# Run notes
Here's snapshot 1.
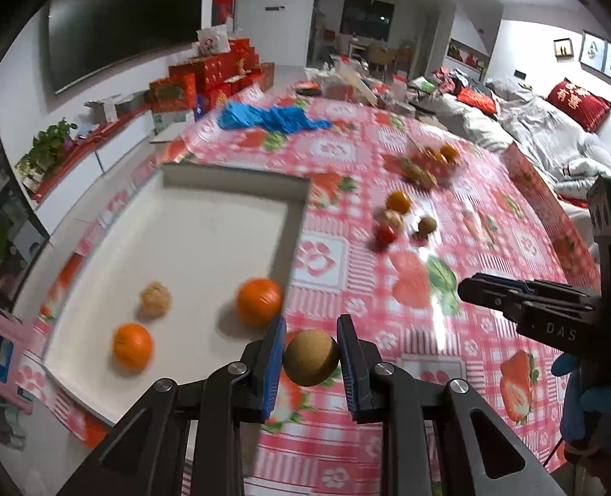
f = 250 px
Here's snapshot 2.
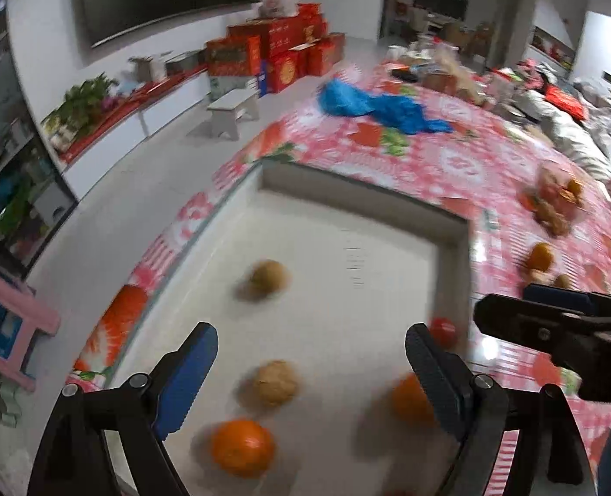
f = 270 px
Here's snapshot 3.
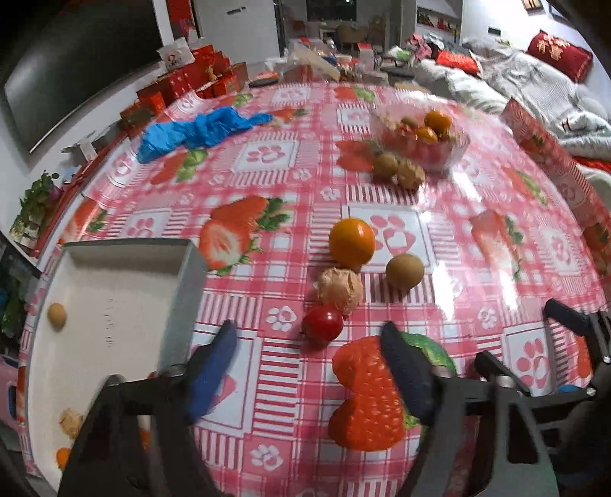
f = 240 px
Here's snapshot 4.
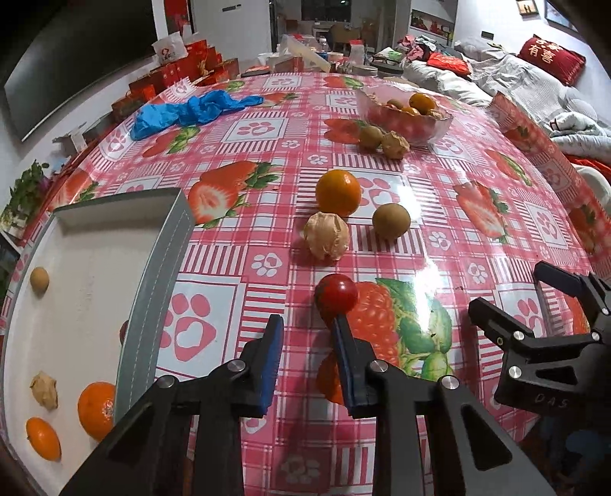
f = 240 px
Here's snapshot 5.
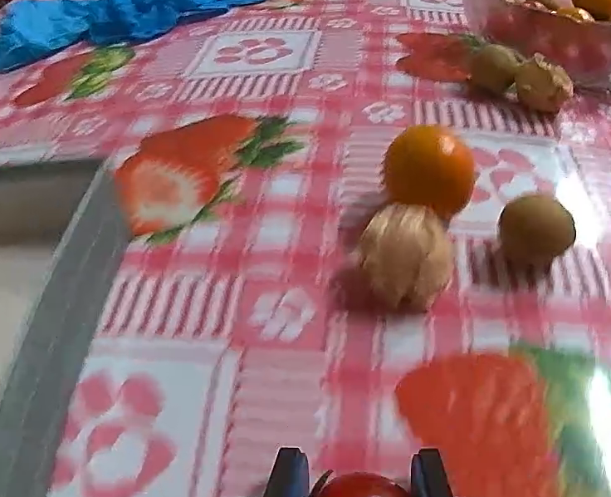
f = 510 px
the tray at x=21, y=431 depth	0.115 m
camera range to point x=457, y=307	0.158 m
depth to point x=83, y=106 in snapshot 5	0.281 m
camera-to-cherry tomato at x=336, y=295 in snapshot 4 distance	0.119 m
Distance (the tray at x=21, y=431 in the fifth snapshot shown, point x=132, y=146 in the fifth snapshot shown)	0.158 m
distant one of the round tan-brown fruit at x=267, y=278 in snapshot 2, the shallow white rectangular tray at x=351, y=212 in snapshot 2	the shallow white rectangular tray
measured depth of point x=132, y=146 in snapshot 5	0.240 m
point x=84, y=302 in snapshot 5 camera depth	0.157 m
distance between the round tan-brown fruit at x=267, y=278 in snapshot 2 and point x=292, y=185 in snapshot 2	0.109 m
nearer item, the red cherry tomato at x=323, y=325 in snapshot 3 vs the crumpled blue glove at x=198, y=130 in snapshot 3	the red cherry tomato
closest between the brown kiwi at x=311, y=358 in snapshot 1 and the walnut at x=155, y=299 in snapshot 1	the brown kiwi
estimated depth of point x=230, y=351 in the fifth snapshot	0.153 m
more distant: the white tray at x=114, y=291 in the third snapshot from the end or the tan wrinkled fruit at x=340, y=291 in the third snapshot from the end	the white tray
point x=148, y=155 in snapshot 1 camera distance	1.365 m
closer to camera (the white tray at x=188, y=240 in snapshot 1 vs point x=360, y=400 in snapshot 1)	point x=360, y=400 in snapshot 1
